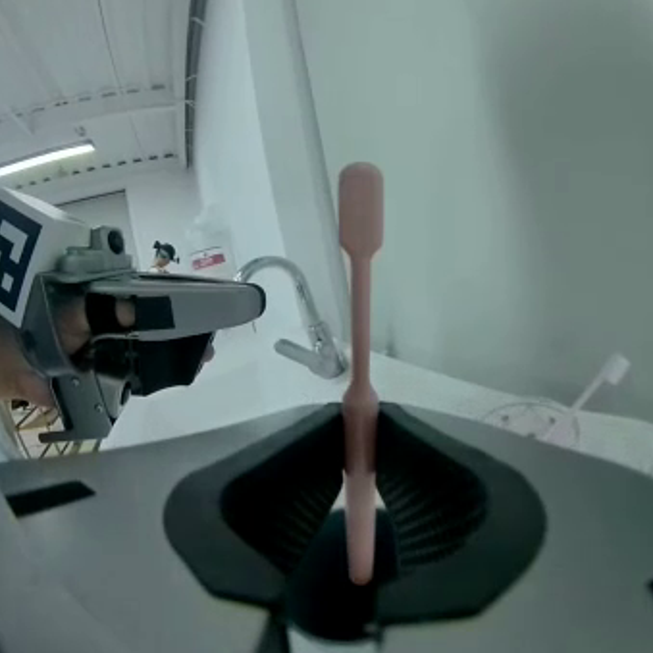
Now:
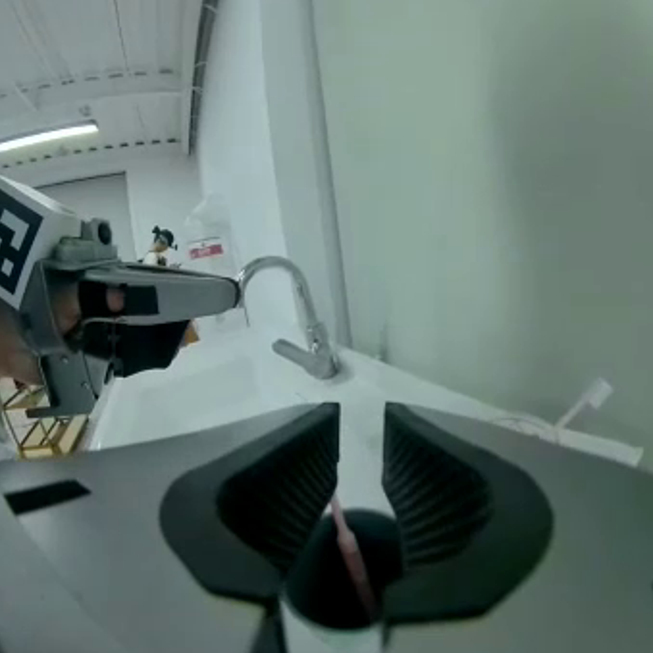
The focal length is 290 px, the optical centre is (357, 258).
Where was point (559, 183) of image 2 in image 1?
[554, 156]
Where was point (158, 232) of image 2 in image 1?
[159, 246]
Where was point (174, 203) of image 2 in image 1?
[174, 217]
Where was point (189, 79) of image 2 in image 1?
[182, 93]
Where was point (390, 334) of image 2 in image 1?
[396, 328]
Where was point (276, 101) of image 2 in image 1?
[266, 103]
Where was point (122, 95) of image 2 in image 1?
[116, 113]
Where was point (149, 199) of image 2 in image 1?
[149, 215]
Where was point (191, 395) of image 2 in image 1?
[196, 402]
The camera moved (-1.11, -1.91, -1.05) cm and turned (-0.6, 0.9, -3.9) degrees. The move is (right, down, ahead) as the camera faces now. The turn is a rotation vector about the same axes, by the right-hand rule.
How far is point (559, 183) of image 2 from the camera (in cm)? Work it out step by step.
Match in image 1: (554, 156)
Lens distortion: too large to triangulate
Estimated depth ~ 33.0 cm
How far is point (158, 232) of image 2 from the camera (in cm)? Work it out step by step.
Match in image 1: (159, 246)
Lens distortion: too large to triangulate
Estimated depth ~ 282.3 cm
